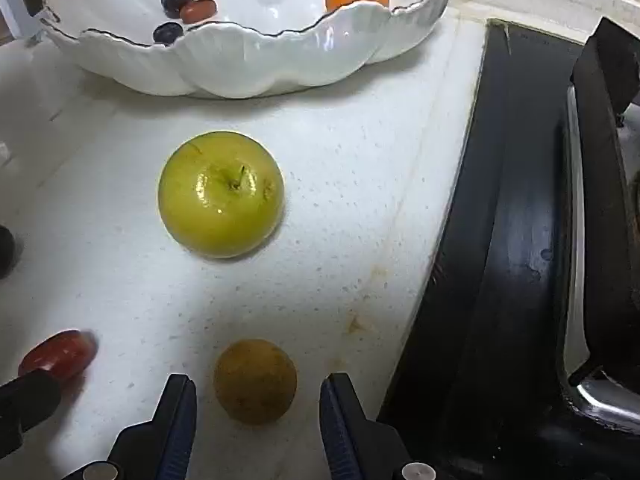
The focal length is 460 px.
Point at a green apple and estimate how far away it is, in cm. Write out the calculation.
Position in the image: (219, 185)
Edges: (221, 131), (221, 257)
Apparent span = 257 − 131 = 126 px
True span ≈ 4.7 cm
Depth = focal length × true span / apparent span = 460 × 4.7 / 126 = 17.2 cm
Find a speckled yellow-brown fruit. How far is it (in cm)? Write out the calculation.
Position in the image: (252, 374)
Edges: (255, 339), (255, 424)
Apparent span = 424 − 339 = 85 px
True span ≈ 2.6 cm
Depth = focal length × true span / apparent span = 460 × 2.6 / 85 = 14.1 cm
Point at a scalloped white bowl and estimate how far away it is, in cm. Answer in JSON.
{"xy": [260, 43], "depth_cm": 18.3}
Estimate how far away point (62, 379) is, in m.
0.155
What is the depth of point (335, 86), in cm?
25.6
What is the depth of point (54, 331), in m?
0.179
